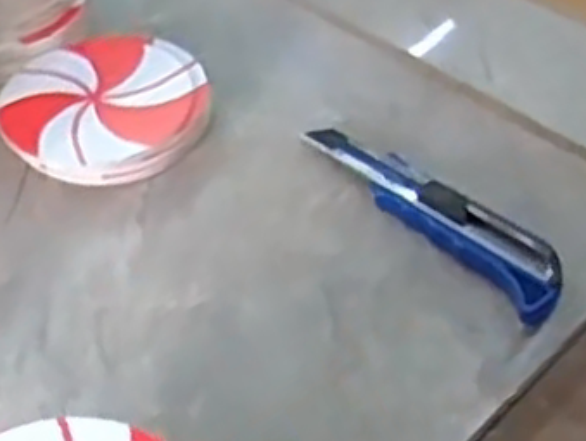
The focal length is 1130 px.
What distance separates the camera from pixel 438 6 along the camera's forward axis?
0.682 meters

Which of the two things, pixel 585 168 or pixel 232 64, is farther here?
pixel 232 64

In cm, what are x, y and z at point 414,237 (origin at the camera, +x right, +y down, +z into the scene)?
(6.1, 0.9, 56.3)

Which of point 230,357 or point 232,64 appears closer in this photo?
point 230,357

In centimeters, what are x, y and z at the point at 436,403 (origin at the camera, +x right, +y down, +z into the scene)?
(6.3, 8.1, 49.6)

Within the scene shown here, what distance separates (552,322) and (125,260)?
0.208 meters

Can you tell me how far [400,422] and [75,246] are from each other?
191 mm

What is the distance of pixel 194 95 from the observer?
1.998 ft

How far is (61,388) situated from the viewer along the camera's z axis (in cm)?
51.2

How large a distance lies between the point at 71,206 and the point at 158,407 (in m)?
0.136

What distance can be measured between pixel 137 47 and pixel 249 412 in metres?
0.236

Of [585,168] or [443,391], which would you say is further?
[585,168]

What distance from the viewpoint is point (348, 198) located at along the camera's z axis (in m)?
0.586

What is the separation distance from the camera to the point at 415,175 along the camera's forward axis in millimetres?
580

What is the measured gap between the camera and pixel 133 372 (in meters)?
0.516

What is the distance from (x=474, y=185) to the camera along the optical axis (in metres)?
0.588

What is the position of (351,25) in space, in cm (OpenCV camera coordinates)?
(3.6, -12.0, 69.5)

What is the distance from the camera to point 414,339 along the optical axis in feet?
1.710

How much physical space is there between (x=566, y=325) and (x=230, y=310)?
15.7 cm

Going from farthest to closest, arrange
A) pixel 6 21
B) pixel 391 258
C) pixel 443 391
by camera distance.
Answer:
pixel 6 21 → pixel 391 258 → pixel 443 391

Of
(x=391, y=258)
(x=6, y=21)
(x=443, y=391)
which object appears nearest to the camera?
(x=443, y=391)

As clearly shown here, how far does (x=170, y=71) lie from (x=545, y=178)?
20.9 centimetres

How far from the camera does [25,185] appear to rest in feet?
1.974
